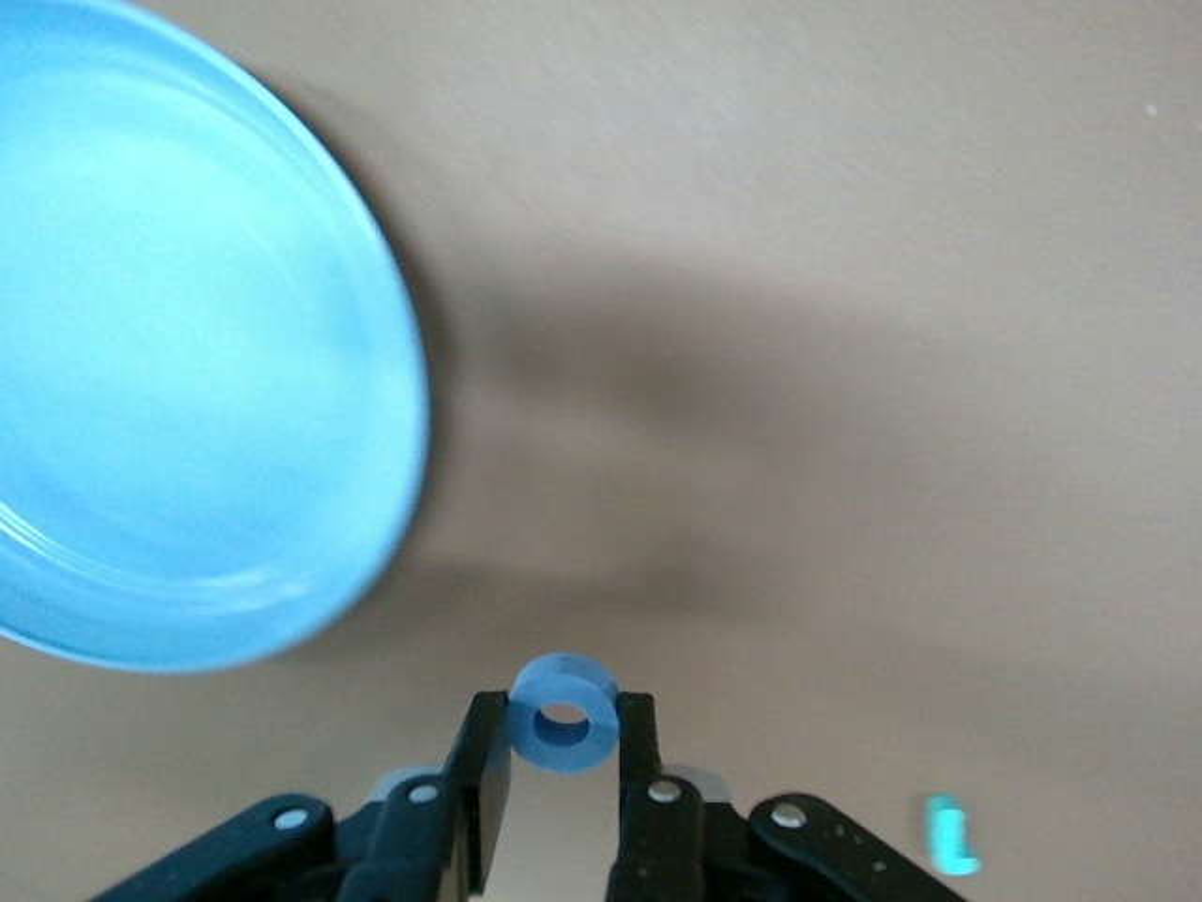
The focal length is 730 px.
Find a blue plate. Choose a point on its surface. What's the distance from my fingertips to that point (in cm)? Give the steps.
Where the fingertips would meet: at (561, 734), depth ≈ 16.4 cm
Blue plate: at (215, 414), depth ≈ 23.1 cm
Ahead = object depth - fingertip depth = 23.1 - 16.4 = 6.7 cm
Right of the fingertips ≈ -11.5 cm
Down from the fingertips ≈ -7.7 cm
Straight-line distance = √(ahead² + right² + down²) = √(6.7² + (-11.5)² + (-7.7)²) = 15.4 cm
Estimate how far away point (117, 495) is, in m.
0.241
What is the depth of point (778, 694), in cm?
26.0
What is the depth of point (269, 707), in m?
0.273
